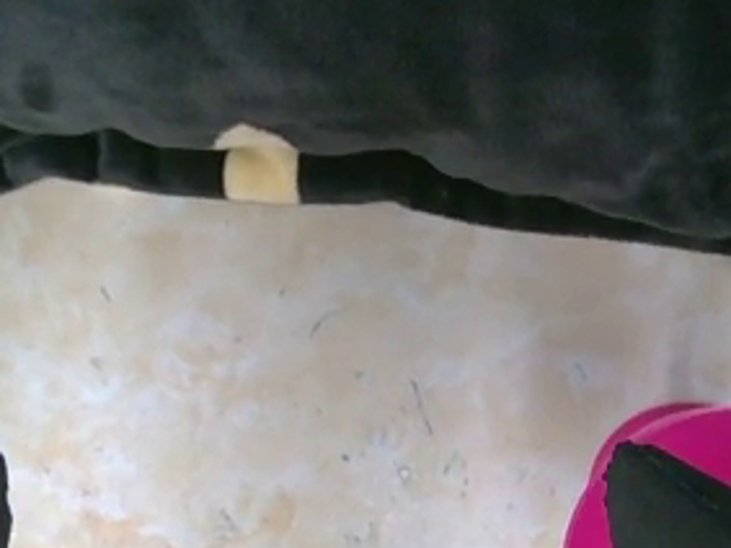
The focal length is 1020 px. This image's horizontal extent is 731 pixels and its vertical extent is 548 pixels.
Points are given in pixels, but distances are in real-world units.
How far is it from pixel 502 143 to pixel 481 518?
168mm

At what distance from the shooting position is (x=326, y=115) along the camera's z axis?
32.3cm

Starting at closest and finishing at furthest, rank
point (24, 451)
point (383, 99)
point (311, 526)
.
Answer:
point (383, 99)
point (311, 526)
point (24, 451)

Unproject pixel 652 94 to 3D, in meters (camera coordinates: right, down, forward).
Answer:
(0.079, -0.049, 0.285)

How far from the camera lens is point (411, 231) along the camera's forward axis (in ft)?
1.409

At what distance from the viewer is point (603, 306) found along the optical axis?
0.410 m

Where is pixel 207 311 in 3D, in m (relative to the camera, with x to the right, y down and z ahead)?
(-0.070, 0.017, 0.446)

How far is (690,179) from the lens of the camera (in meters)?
0.318

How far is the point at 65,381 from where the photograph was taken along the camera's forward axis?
458 mm

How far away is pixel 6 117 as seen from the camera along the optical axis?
0.374 metres

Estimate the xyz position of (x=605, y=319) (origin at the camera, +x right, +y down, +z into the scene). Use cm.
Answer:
(9.6, 1.9, 40.9)

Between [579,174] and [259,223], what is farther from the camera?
[259,223]

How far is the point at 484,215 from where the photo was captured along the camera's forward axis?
41.4 cm

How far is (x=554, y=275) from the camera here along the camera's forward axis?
415mm

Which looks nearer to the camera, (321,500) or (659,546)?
(659,546)

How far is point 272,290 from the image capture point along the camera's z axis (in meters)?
0.440

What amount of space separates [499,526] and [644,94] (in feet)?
0.650

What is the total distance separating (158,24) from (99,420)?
0.699 ft

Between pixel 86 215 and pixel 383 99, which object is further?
pixel 86 215

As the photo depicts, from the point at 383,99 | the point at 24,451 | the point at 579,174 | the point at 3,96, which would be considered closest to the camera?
the point at 383,99

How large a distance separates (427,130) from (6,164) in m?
0.227

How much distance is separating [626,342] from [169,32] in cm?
21.7

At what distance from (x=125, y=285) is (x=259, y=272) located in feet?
0.210
